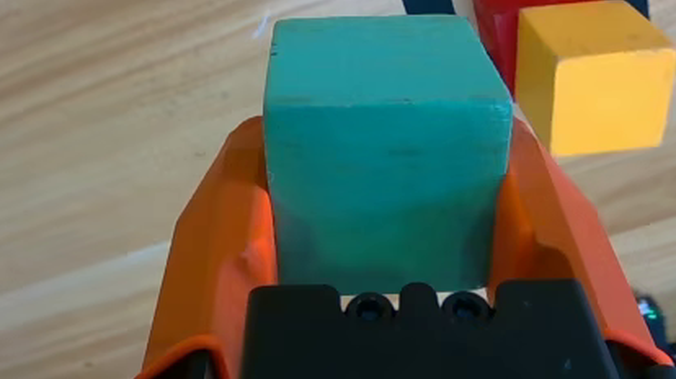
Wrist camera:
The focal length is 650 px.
To grasp the teal-green cube seen at (386,110), the gripper must open about 4.1 centimetres.
Side to side, the width of the yellow cube seen at (595,62) is about 5.2 centimetres.
In the depth comparison of the yellow cube seen at (595,62) and the teal-green cube seen at (386,110), the closer one is the teal-green cube.
